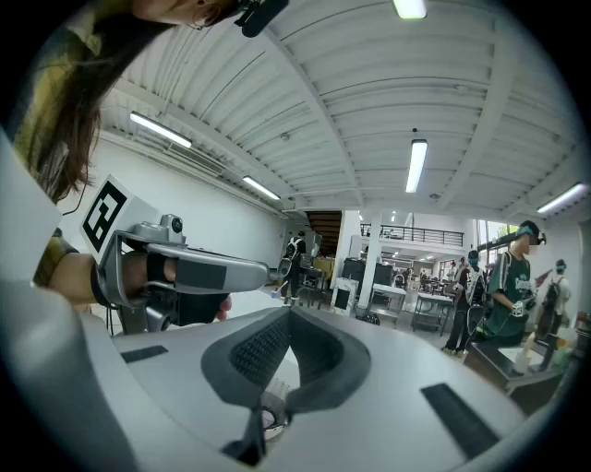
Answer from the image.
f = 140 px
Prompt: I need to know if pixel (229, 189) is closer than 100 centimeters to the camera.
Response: No.

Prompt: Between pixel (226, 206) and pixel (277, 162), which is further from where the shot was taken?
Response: Pixel (226, 206).

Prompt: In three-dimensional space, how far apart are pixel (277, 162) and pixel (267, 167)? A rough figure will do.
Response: Around 33 centimeters.

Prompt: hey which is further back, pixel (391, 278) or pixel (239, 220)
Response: Pixel (239, 220).

